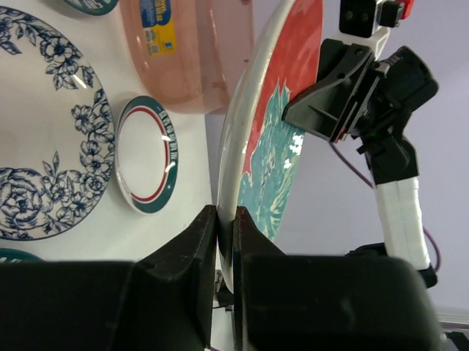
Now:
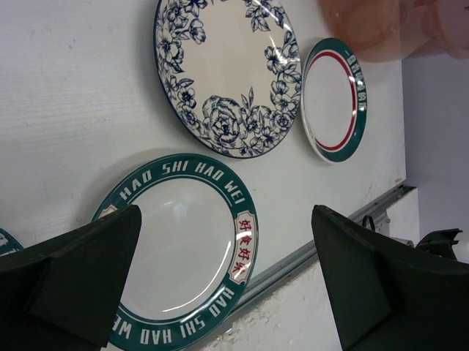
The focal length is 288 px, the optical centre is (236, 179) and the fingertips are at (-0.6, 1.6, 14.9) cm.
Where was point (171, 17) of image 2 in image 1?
out of view
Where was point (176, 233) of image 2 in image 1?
out of view
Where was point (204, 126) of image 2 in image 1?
out of view
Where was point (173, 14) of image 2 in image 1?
out of view
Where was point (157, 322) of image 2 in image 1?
out of view
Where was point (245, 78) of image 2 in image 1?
[48, 142]
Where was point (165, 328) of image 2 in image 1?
out of view
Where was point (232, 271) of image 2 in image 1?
out of view
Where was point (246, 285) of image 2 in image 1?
out of view
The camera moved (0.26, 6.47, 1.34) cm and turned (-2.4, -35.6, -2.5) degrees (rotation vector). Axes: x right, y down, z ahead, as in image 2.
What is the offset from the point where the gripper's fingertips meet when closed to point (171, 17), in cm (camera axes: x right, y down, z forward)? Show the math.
In image 1: out of view, so can't triangulate
Depth by eye ≈ 27.2 cm
Right of the camera ≈ -6.3 cm
Down from the camera ≈ -15.5 cm
Offset = (right, down, depth) - fingertips = (-6.3, -15.5, 27.2) - (-0.6, 1.6, 14.9) = (-5.7, -17.1, 12.3) cm
Would closing now pinch that exact spot? no
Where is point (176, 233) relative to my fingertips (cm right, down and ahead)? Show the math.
In image 1: out of view, so can't triangulate
Depth by eye ≈ 29.4 cm
Right of the camera = (x - centre x) · depth / focal length = (176 - 236) · 29.4 / 288 = -6.1 cm
Down from the camera = (y - centre y) · depth / focal length = (233 - 179) · 29.4 / 288 = 5.5 cm
Offset = (right, down, depth) - fingertips = (-6.1, 5.5, 29.4) - (-0.6, 1.6, 14.9) = (-5.5, 3.9, 14.5) cm
Would closing now pinch that exact spot? no
